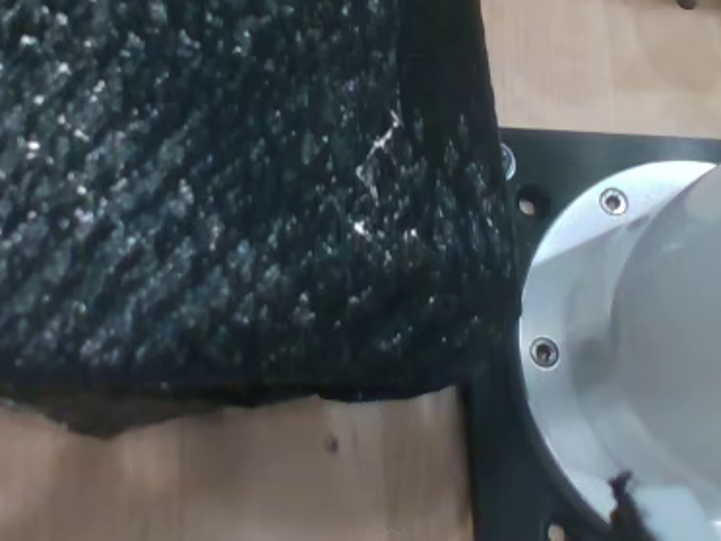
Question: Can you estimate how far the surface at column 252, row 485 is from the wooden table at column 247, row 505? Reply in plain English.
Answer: ~0.005 m

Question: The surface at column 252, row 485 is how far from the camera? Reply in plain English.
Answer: The surface at column 252, row 485 sits about 0.331 m away.

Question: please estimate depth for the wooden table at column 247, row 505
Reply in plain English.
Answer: Depth: 0.329 m.

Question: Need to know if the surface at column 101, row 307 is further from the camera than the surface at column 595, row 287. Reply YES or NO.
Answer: NO

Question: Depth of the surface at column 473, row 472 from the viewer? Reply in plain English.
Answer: Roughly 0.344 m.

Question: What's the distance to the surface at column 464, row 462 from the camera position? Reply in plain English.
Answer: Roughly 0.348 m from the viewpoint.

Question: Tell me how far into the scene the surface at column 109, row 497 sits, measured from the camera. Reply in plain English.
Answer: About 0.321 m.

